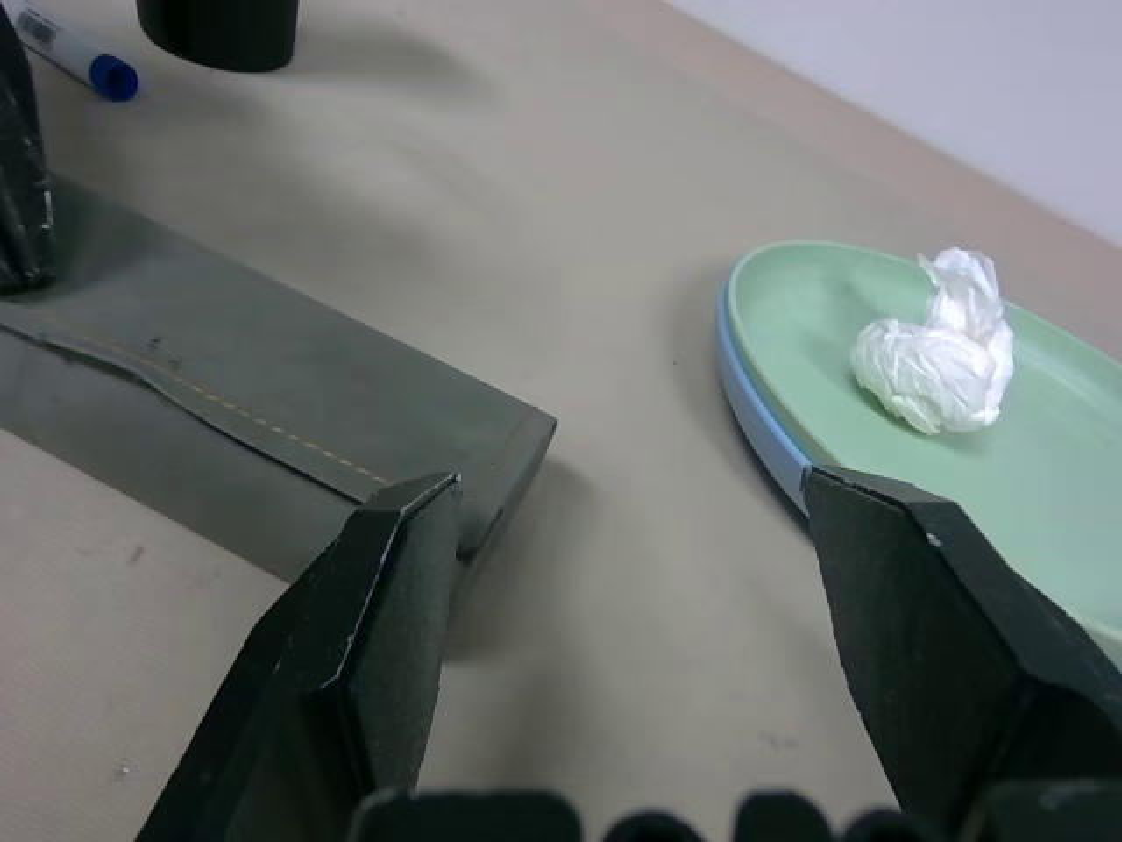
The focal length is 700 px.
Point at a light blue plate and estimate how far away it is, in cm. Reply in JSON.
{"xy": [754, 395], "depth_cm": 18.0}
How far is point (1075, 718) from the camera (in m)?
0.058
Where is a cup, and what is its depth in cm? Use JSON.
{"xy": [218, 27], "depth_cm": 24.9}
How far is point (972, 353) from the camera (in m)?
0.203
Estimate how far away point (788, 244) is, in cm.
23.9
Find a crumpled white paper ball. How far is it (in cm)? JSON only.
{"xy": [938, 349], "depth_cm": 20.4}
